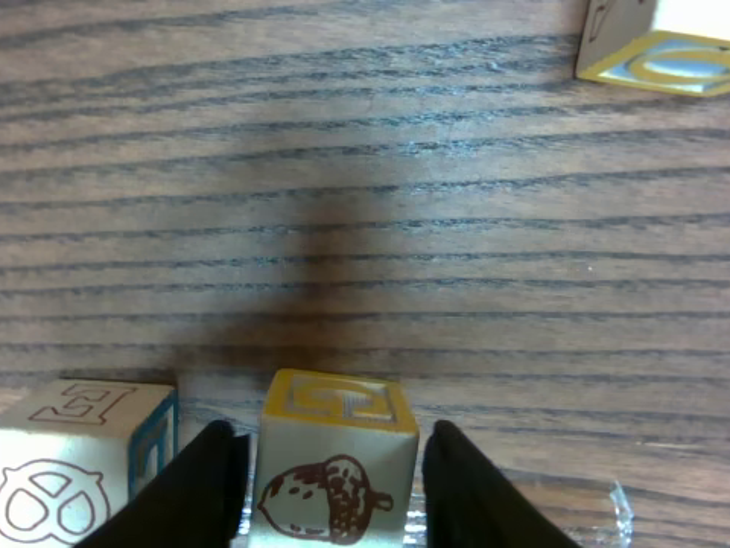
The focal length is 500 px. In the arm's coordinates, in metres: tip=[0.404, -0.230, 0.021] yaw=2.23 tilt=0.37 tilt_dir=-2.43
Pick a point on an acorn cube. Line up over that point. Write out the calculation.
Acorn cube: pixel (336, 484)
Where the gripper would land: (314, 450)
Offset right in the picture ≈ 0.005 m
Offset up in the picture ≈ -0.002 m
Picture right, in the arm's axes = (cos(yaw), sin(yaw)) = (cos(2.23), sin(2.23)) = (-0.612, 0.790)
Picture up, in the arm's axes = (-sin(yaw), cos(yaw)) = (-0.790, -0.612)
Move = offset right × picture right + offset up × picture up = 0.005 × (-0.612, 0.790) + (-0.002) × (-0.790, -0.612) = (-0.001, 0.005) m
Goal = tip + move = (0.404, -0.230) + (-0.001, 0.005) = (0.403, -0.225) m
Length of the move = √((-0.001)² + 0.005²) = 0.005 m
Lined up before the move (within 0.02 m)? 0.005 < 0.02, so yes
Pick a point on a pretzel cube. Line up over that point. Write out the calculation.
Pretzel cube: pixel (60, 475)
Where the gripper would land: (314, 450)
Offset right in the picture ≈ -0.048 m
Offset up in the picture ≈ -0.005 m
Picture right, in the arm's axes = (cos(yaw), sin(yaw)) = (cos(2.23), sin(2.23)) = (-0.612, 0.790)
Picture up, in the arm's axes = (-sin(yaw), cos(yaw)) = (-0.790, -0.612)
Move = offset right × picture right + offset up × picture up = -0.048 × (-0.612, 0.790) + (-0.005) × (-0.790, -0.612) = (0.033, -0.035) m
Goal = tip + move = (0.404, -0.230) + (0.033, -0.035) = (0.437, -0.265) m
Length of the move = √(0.033² + (-0.035)²) = 0.048 m
Lined up before the move (within 0.02 m)? 0.048 ≥ 0.02, so no
